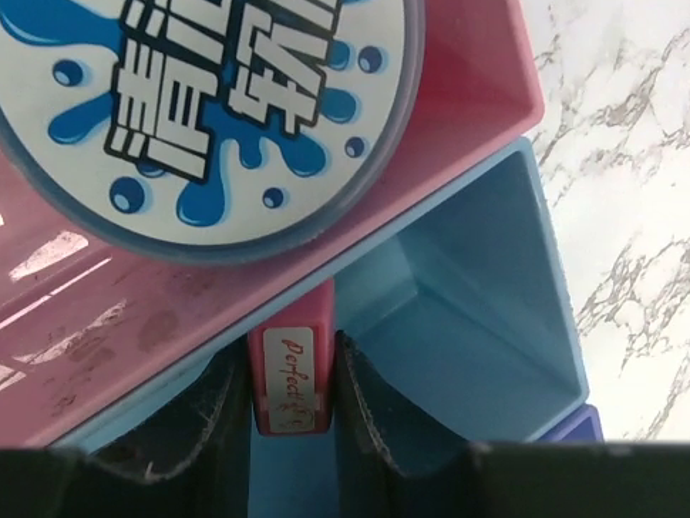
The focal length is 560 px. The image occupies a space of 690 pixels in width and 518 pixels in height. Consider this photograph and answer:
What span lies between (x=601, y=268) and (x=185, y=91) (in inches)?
8.47

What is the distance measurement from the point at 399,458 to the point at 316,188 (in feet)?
0.136

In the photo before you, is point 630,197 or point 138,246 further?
point 630,197

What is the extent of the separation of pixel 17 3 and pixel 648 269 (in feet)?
0.869

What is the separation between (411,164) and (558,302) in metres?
0.049

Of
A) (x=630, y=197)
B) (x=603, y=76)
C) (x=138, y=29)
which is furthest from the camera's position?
(x=630, y=197)

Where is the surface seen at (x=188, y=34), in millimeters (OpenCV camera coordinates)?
(-21, -30, 73)

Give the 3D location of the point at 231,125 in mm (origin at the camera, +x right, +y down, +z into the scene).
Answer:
(-16, -19, 79)

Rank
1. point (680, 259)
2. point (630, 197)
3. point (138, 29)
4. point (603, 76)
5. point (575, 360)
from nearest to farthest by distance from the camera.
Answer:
point (138, 29) < point (575, 360) < point (603, 76) < point (630, 197) < point (680, 259)

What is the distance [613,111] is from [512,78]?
0.139m

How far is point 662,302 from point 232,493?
0.248 m

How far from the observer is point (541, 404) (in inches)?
5.59

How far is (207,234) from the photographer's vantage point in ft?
0.267

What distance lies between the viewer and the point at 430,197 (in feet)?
0.327

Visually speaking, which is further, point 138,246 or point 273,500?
point 273,500

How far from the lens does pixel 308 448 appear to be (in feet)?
0.525

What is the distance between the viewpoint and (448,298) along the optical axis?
6.97 inches

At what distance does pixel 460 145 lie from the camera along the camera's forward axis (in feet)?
0.337

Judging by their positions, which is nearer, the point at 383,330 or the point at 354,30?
the point at 354,30

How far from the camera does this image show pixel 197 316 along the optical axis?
9.0 cm

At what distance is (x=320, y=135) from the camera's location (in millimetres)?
85

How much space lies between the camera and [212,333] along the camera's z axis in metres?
0.088

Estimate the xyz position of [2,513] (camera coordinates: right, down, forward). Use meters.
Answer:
(-0.020, 0.015, 0.030)
